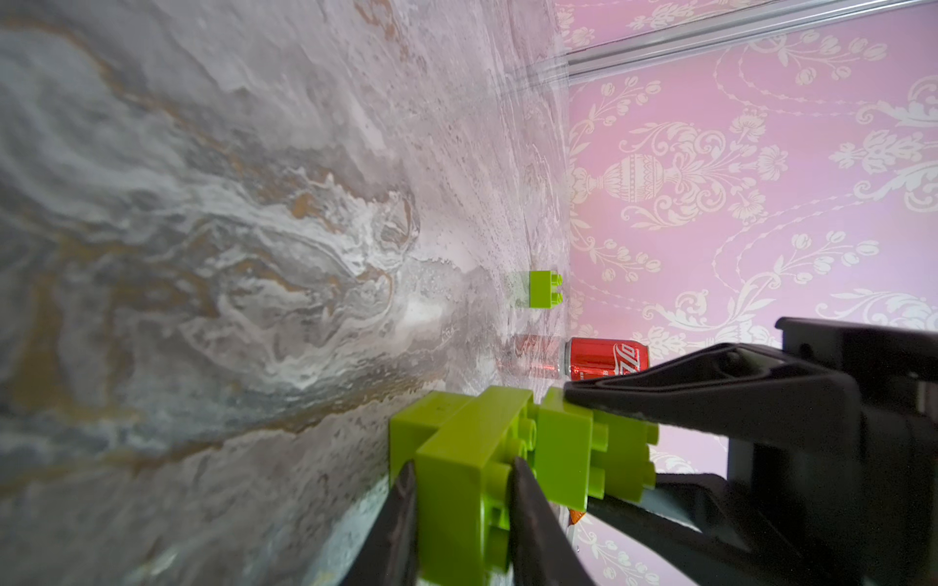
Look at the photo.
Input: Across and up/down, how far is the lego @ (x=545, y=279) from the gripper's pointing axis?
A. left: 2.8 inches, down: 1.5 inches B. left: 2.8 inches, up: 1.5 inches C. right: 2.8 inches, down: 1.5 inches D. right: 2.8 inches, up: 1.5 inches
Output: C.
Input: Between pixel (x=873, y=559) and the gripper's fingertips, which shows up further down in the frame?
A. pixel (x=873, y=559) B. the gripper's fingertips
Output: A.
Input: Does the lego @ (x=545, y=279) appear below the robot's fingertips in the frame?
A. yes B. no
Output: B.
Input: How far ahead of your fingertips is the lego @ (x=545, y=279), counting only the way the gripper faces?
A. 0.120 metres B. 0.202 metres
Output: B.
